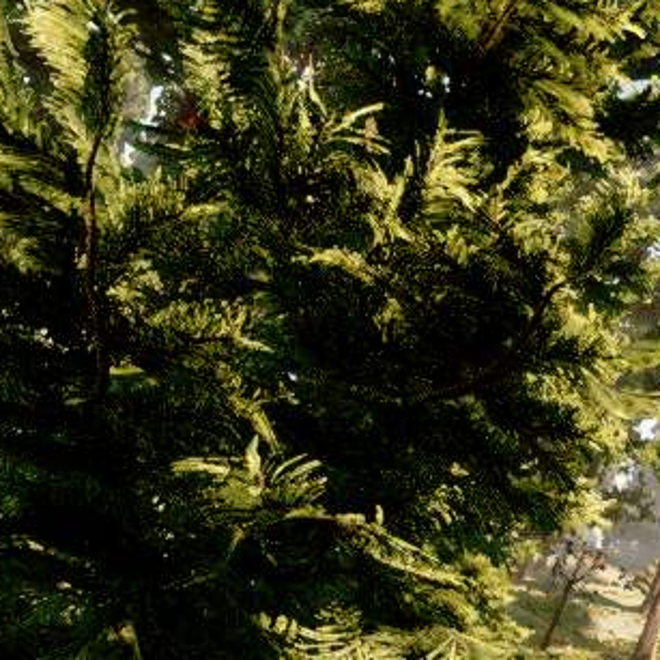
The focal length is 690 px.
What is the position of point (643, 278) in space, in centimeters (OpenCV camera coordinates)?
(150, -22, 326)

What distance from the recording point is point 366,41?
5.89 m

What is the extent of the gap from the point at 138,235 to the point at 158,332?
9.4 inches

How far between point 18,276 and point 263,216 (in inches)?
41.1

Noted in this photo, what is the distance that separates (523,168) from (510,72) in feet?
1.87

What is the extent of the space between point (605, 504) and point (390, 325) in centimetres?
157

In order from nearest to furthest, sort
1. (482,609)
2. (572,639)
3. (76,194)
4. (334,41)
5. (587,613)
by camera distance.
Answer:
(76,194), (482,609), (334,41), (572,639), (587,613)

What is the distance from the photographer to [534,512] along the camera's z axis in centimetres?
225

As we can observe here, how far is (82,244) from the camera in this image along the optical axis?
1.91 meters

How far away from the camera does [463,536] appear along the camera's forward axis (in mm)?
3383

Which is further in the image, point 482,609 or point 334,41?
point 334,41

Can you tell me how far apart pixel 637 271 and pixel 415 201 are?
1.30 metres

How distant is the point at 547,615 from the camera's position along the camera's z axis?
2994 centimetres

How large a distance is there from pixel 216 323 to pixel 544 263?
1374mm

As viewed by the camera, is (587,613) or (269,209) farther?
(587,613)

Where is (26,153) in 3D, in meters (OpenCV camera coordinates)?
(-0.73, -0.40, 1.84)

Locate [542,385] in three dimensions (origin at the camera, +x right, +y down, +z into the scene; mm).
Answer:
(1075, 299, 3381)

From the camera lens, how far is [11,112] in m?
1.81

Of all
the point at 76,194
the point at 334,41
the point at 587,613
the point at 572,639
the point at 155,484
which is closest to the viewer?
the point at 76,194

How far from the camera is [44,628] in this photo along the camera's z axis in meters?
5.16

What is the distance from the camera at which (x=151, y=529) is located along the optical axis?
2405 millimetres

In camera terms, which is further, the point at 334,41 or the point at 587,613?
the point at 587,613

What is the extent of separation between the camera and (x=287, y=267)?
3.17 meters
